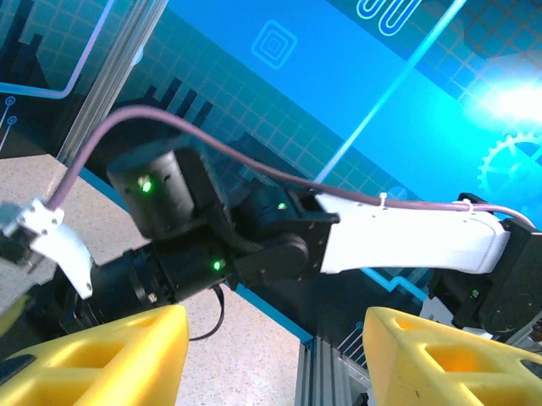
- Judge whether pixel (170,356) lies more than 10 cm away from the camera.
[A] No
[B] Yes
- [A] No
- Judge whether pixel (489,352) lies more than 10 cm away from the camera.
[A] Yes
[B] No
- [B] No
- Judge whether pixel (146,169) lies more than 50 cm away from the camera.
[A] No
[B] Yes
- [A] No
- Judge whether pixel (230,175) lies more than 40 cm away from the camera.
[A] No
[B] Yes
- [B] Yes
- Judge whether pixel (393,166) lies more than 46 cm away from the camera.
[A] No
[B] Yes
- [B] Yes
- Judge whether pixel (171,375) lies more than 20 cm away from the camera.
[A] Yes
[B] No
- [B] No
